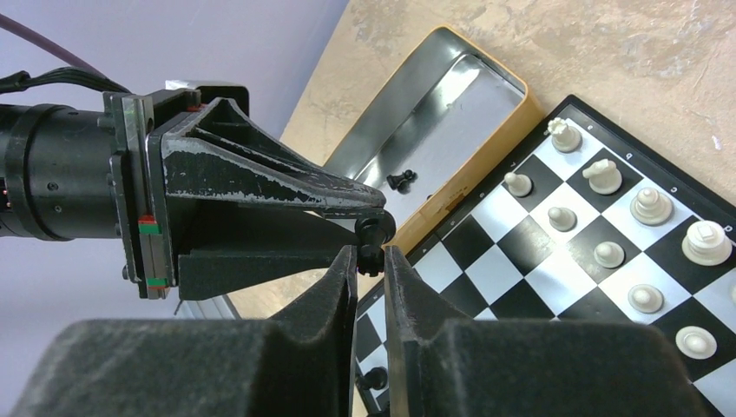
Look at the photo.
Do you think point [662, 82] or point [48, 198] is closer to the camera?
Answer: Point [48, 198], I think.
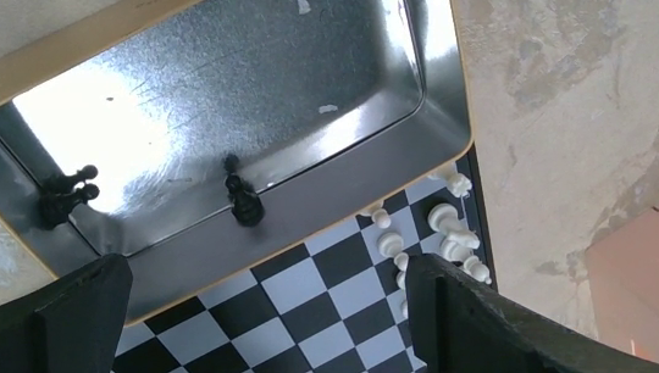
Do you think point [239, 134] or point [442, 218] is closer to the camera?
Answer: Point [239, 134], I think.
